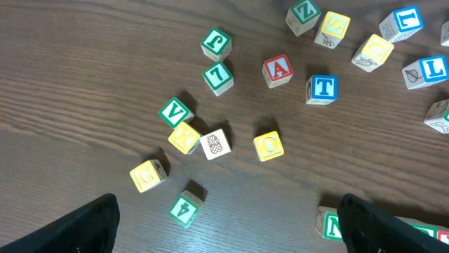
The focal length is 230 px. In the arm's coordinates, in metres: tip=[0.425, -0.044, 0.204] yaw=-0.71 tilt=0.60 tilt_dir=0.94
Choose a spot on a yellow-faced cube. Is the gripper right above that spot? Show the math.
Yellow-faced cube: at (267, 143)
Where the gripper would land: (233, 175)
Offset right in the image ≈ 0.042 m
Offset up in the image ≈ 0.040 m
Image right, in the arm's axes = (cos(yaw), sin(yaw)) = (cos(-0.71), sin(-0.71)) = (0.758, -0.652)
Image up, in the arm's axes = (-sin(yaw), cos(yaw)) = (0.652, 0.758)
Move = offset right × image right + offset up × image up = 0.042 × (0.758, -0.652) + 0.040 × (0.652, 0.758) = (0.058, 0.003) m
Target = tip + move = (0.425, -0.044) + (0.058, 0.003) = (0.483, -0.041) m
Length of the move = √(0.058² + 0.003²) = 0.058 m
Lined up (within 0.02 m)? 0.058 ≥ 0.02, so no
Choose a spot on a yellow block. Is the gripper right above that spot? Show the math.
Yellow block: at (377, 48)
Where the gripper would land: (233, 175)
Offset right in the image ≈ 0.178 m
Offset up in the image ≈ 0.157 m
Image right, in the arm's axes = (cos(yaw), sin(yaw)) = (cos(-0.71), sin(-0.71)) = (0.758, -0.652)
Image up, in the arm's axes = (-sin(yaw), cos(yaw)) = (0.652, 0.758)
Move = offset right × image right + offset up × image up = 0.178 × (0.758, -0.652) + 0.157 × (0.652, 0.758) = (0.237, 0.003) m
Target = tip + move = (0.425, -0.044) + (0.237, 0.003) = (0.662, -0.041) m
Length of the move = √(0.237² + 0.003²) = 0.237 m
Lined up (within 0.02 m)? 0.237 ≥ 0.02, so no
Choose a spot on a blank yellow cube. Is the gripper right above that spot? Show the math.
Blank yellow cube: at (149, 175)
Where the gripper would land: (233, 175)
Offset right in the image ≈ -0.102 m
Offset up in the image ≈ -0.001 m
Image right, in the arm's axes = (cos(yaw), sin(yaw)) = (cos(-0.71), sin(-0.71)) = (0.758, -0.652)
Image up, in the arm's axes = (-sin(yaw), cos(yaw)) = (0.652, 0.758)
Move = offset right × image right + offset up × image up = -0.102 × (0.758, -0.652) + (-0.001) × (0.652, 0.758) = (-0.078, 0.066) m
Target = tip + move = (0.425, -0.044) + (-0.078, 0.066) = (0.347, 0.022) m
Length of the move = √((-0.078)² + 0.066²) = 0.102 m
Lined up (within 0.02 m)? 0.102 ≥ 0.02, so no
